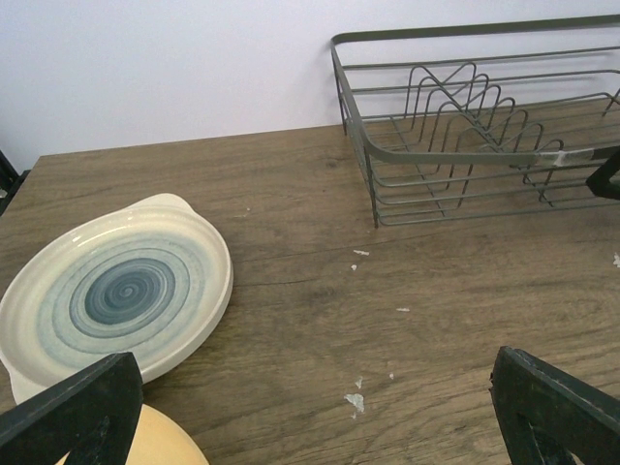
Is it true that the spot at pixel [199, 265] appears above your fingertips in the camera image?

yes

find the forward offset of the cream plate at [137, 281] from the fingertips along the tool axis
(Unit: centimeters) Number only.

22

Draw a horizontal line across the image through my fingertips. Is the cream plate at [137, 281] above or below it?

above

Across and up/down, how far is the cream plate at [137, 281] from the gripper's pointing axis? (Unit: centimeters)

16 to the left, then 11 down

